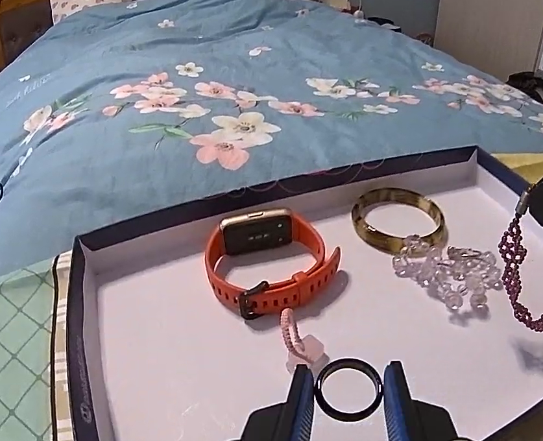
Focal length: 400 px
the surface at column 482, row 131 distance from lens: 583 millimeters.
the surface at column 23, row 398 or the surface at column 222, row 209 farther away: The surface at column 222, row 209.
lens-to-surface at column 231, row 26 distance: 1423 millimeters.
